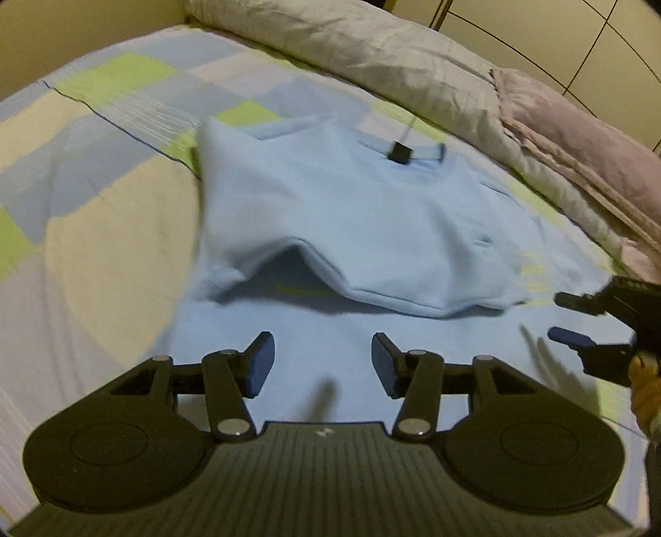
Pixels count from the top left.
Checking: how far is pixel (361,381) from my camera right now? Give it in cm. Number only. 19.2
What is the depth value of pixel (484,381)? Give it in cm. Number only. 7.7
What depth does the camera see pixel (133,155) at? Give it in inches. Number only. 10.1
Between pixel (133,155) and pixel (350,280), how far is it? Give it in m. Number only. 0.249
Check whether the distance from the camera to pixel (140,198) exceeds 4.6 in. yep
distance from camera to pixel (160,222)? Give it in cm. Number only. 22.4
